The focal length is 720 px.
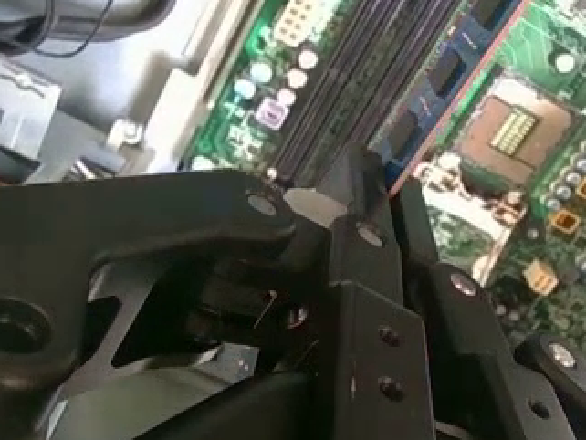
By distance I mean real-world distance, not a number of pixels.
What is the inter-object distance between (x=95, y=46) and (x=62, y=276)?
0.843ft

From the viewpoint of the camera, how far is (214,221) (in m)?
0.100

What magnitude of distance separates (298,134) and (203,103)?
4.6cm

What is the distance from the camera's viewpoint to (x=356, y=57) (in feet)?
0.952

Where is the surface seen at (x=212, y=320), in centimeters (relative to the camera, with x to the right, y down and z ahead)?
(-1.2, 1.5, 10.9)

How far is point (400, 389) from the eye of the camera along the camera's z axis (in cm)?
8.2

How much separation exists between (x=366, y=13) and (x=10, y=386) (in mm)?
243

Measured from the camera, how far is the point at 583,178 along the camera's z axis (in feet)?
1.018

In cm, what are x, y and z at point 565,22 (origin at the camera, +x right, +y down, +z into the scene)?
(11.1, -8.0, 28.5)

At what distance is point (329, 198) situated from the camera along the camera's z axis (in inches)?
5.45

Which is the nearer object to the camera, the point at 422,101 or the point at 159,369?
the point at 159,369

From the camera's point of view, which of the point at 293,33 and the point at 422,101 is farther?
the point at 293,33

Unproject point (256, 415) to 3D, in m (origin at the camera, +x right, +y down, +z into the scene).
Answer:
(-0.004, 0.021, 0.080)

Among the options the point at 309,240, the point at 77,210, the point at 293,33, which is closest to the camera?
the point at 77,210

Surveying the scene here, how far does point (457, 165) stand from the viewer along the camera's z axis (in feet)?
1.032

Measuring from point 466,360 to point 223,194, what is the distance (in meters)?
0.042

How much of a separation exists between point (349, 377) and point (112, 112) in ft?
0.888

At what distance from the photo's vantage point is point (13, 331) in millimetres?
72

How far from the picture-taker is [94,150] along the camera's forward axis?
1.004 feet

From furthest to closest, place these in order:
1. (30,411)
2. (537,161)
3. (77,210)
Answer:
(537,161)
(77,210)
(30,411)

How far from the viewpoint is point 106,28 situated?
301 mm

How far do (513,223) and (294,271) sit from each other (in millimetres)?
233

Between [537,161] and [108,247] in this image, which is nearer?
[108,247]
